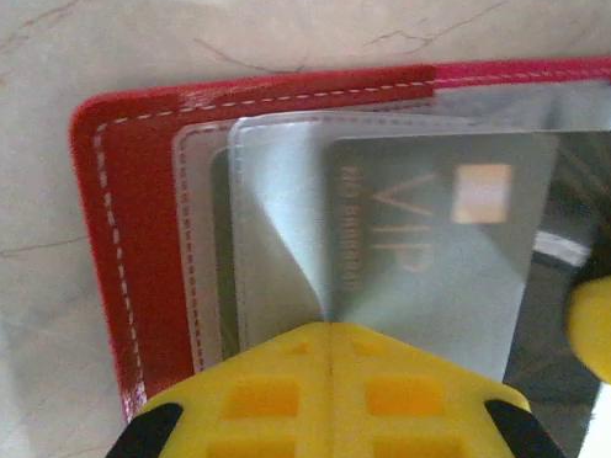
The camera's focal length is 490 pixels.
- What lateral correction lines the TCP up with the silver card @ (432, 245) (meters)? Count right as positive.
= 0.019
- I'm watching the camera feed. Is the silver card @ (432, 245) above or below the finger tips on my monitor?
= above
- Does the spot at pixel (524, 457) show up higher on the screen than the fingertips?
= no
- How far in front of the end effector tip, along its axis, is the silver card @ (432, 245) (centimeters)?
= 0.7
